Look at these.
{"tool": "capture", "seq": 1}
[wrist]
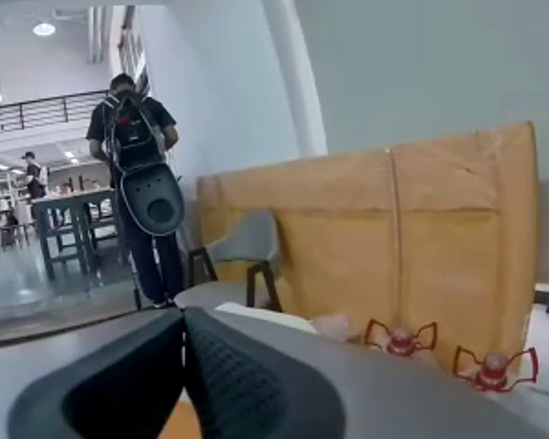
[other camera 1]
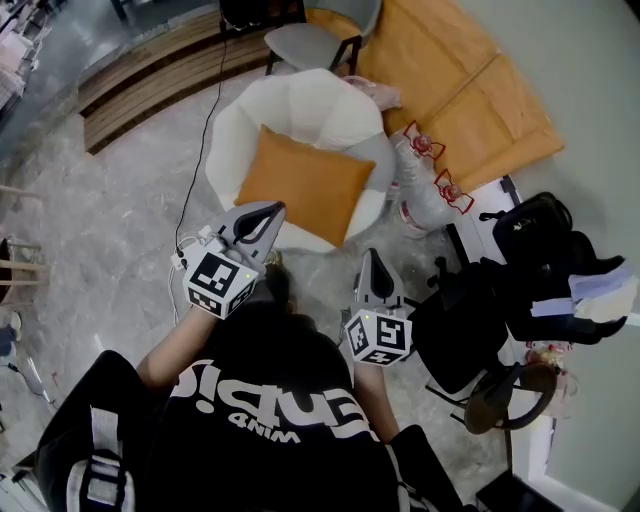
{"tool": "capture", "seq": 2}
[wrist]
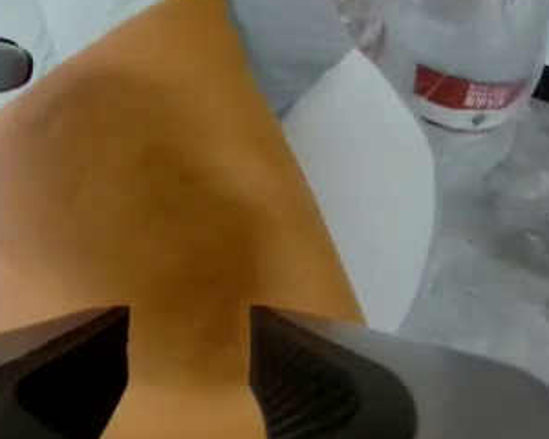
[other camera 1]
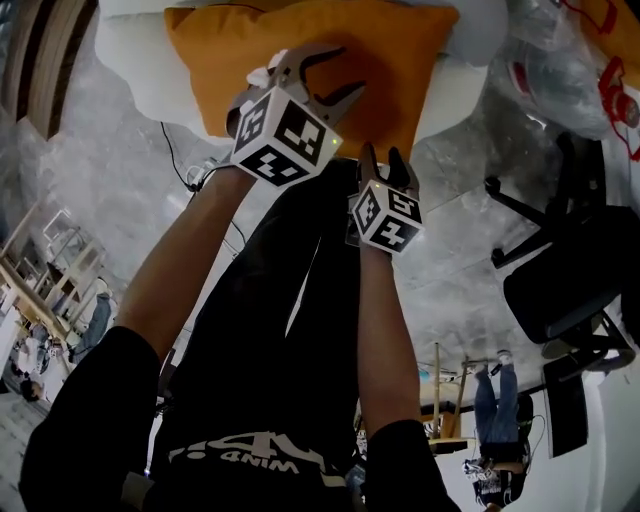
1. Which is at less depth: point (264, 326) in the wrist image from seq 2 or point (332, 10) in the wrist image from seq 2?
point (264, 326) in the wrist image from seq 2
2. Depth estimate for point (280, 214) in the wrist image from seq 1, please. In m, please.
roughly 1.42 m
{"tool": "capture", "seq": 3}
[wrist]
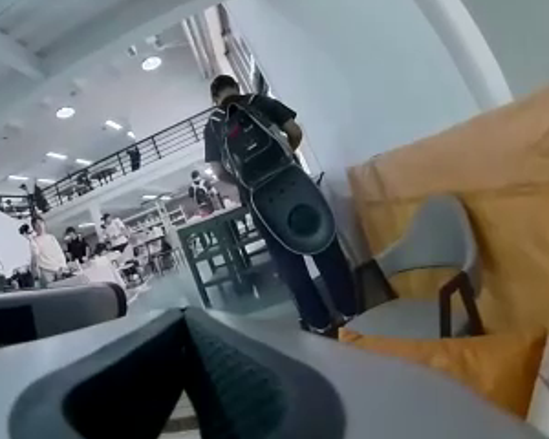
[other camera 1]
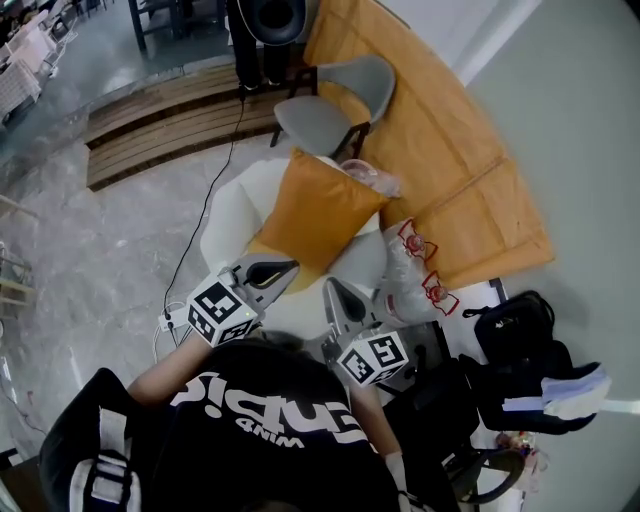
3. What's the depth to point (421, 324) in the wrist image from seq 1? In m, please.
roughly 0.93 m
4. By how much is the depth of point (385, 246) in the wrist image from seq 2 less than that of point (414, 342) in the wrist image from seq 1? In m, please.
0.52 m
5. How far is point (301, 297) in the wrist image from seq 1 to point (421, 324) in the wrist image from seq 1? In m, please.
roughly 0.63 m
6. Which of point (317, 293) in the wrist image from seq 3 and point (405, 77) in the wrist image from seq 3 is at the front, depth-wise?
point (405, 77) in the wrist image from seq 3
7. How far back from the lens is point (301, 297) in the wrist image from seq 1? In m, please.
roughly 1.44 m
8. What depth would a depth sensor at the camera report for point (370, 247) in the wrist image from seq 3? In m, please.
roughly 2.04 m
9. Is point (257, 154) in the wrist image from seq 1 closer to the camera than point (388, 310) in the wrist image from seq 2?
no
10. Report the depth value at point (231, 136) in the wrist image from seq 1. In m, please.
roughly 1.69 m
